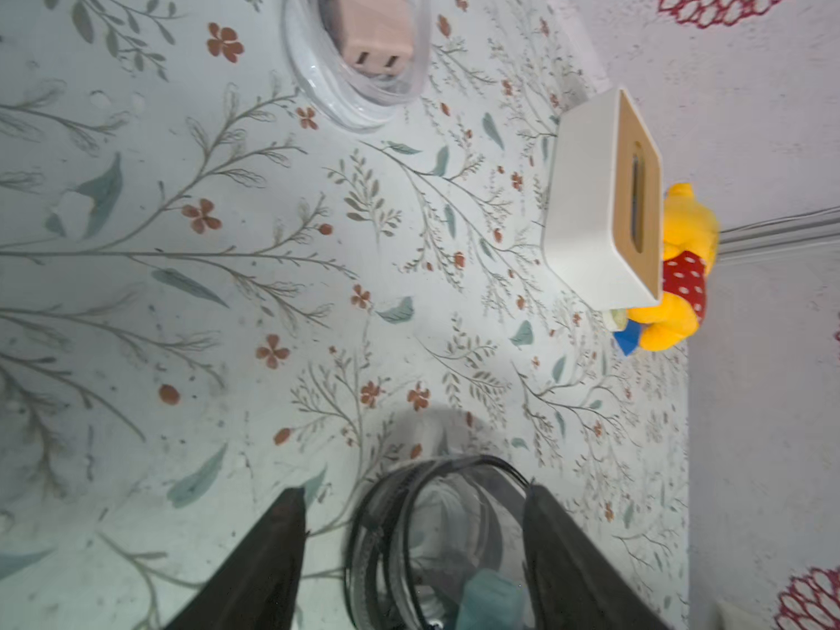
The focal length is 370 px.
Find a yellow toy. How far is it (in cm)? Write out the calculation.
Position in the image: (673, 318)
Opposite edges: (652, 350), (702, 205)
Span in pixels = √((702 - 652)² + (350 - 205)²) = 153 px
True span ≈ 18.3 cm
Distance from the camera = focal length · true span / span in pixels = 370 · 18.3 / 153 = 44.3 cm
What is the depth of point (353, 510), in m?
0.179
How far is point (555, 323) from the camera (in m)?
0.325
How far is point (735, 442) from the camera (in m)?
0.579
